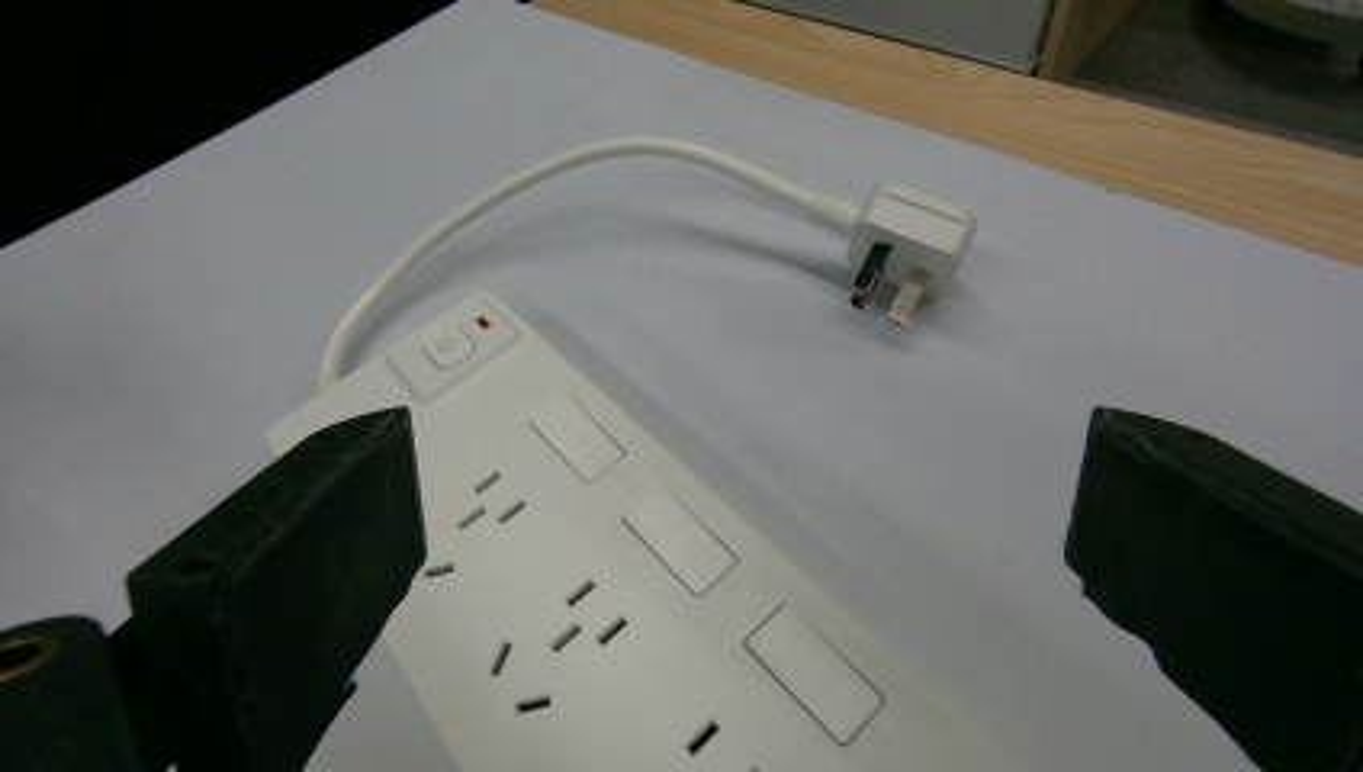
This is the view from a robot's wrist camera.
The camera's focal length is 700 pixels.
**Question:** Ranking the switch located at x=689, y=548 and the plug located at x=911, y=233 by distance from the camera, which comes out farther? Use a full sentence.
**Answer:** Of the switch located at x=689, y=548 and the plug located at x=911, y=233, the more distant from the viewpoint is the plug.

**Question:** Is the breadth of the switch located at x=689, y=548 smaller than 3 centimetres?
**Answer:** Yes.

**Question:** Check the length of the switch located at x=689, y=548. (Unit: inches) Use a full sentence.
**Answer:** The real-world length of the switch located at x=689, y=548 comes to approximately 1.1 inches.

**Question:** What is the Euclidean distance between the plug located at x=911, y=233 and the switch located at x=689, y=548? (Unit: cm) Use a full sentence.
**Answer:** Taking depth into account, the plug located at x=911, y=233 and the switch located at x=689, y=548 are 12.1 centimetres apart.

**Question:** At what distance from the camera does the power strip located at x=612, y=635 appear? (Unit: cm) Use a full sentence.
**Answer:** The depth of the power strip located at x=612, y=635 is 16.1 centimetres.

